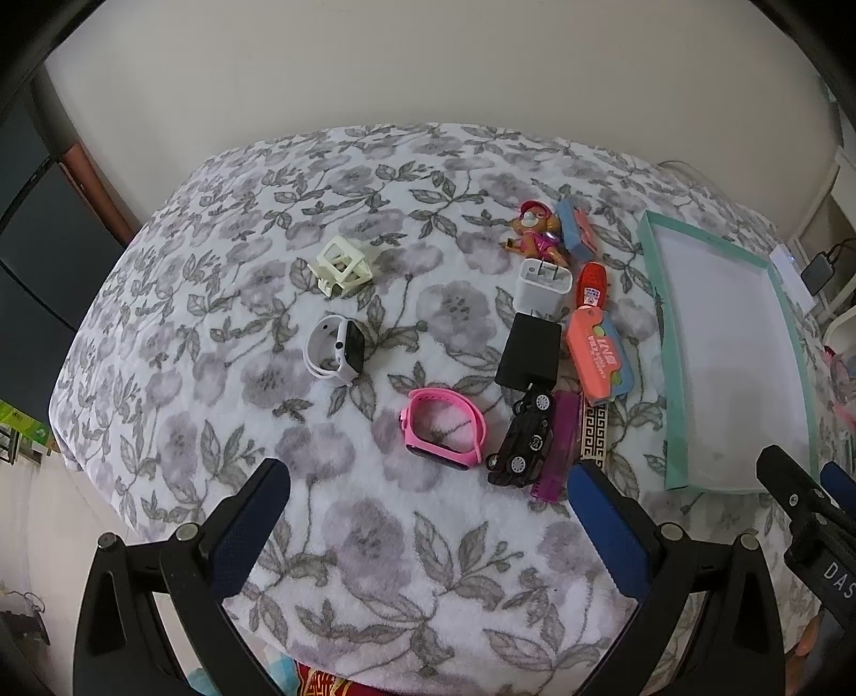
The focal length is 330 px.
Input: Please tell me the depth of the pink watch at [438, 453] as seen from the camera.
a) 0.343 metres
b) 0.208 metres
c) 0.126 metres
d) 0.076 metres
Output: b
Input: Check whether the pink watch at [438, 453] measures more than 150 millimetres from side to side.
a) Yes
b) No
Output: b
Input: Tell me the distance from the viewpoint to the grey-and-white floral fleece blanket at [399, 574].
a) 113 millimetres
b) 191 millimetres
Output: b
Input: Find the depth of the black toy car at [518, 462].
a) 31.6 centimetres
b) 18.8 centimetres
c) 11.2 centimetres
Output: b
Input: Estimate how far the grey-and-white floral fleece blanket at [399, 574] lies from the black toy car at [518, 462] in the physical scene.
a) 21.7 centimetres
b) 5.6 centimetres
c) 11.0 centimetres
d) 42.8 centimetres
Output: c
